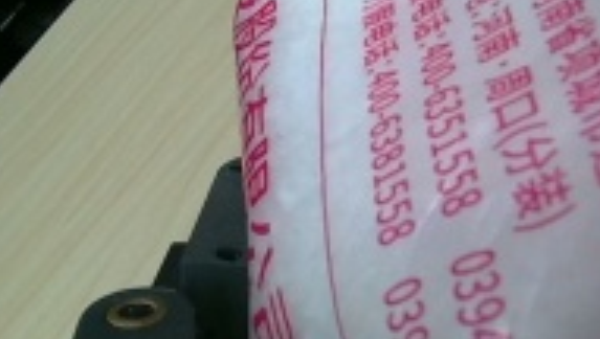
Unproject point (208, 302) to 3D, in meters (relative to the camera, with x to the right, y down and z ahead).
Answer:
(-0.011, 0.016, 0.081)

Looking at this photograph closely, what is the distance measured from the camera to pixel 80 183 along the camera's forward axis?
34.8cm

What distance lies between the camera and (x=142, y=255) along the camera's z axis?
0.951ft

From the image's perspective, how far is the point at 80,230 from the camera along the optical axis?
12.85 inches

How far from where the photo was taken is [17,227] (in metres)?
0.361

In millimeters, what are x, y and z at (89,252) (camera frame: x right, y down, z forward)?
(-95, 38, 313)

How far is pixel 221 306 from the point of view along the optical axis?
0.081m

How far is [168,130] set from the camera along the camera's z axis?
0.326 metres

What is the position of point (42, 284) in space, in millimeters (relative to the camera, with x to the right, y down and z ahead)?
(-119, 54, 322)

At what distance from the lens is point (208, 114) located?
313 millimetres

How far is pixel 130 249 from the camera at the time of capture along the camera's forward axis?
297 millimetres

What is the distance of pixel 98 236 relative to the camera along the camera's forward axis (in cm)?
31.5
